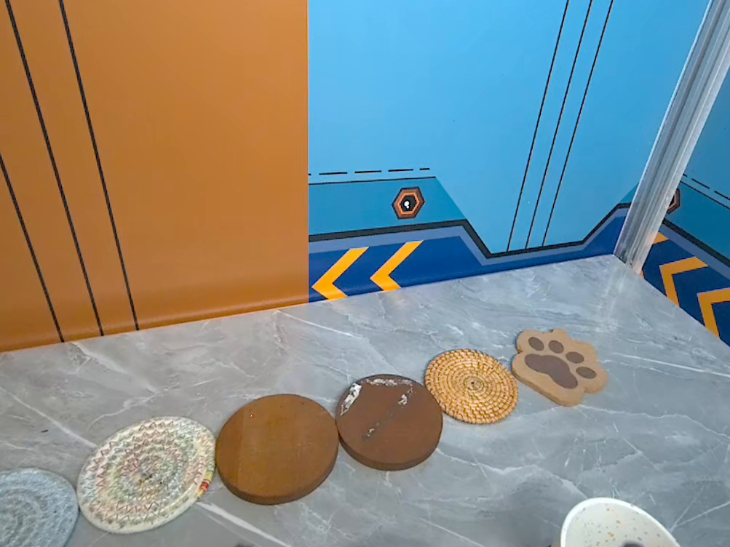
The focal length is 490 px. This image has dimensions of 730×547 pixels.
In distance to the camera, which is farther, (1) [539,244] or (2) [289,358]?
(1) [539,244]

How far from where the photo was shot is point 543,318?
0.658 meters

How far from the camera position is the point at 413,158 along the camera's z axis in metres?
0.630

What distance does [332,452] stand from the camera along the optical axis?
18.04 inches

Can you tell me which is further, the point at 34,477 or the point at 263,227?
the point at 263,227

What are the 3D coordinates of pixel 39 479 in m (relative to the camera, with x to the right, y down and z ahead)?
(-0.259, 0.158, 0.436)

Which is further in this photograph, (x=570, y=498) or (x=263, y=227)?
(x=263, y=227)

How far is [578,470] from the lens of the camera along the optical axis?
459 mm

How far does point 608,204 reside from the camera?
797 mm

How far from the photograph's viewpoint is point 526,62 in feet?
2.011

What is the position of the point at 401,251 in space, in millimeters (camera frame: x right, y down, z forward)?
(56, -29, 698)

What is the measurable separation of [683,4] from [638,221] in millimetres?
322

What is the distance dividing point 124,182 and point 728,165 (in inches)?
31.79

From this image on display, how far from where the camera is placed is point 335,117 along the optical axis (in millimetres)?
573

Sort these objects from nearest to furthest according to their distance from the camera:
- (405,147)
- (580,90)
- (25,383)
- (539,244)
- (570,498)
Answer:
(570,498), (25,383), (405,147), (580,90), (539,244)

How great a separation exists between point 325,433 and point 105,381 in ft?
0.758

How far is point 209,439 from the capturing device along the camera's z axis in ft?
1.550

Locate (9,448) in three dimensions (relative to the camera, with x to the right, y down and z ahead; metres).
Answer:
(-0.299, 0.142, 0.466)

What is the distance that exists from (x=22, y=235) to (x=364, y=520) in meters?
0.419

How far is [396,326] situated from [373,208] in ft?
0.486

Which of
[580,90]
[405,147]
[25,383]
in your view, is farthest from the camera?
[580,90]

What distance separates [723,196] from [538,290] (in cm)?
32.5

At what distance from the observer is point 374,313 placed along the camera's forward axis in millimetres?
645
